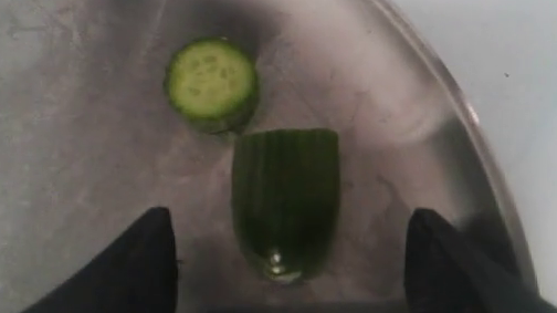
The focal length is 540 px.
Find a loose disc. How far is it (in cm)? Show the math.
Position in the image: (211, 82)
Endpoints: (179, 50), (249, 119)
Apparent size = √((249 − 179)² + (119 − 50)²) = 98 px
True size ≈ 2.5 cm
Depth = focal length × true size ÷ apparent size = 540 × 2.5 ÷ 98 = 13.8 cm
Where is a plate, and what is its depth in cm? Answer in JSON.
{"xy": [44, 150], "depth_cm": 14.5}
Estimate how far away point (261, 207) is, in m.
0.118
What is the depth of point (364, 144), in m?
0.138
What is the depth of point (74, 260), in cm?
13.2
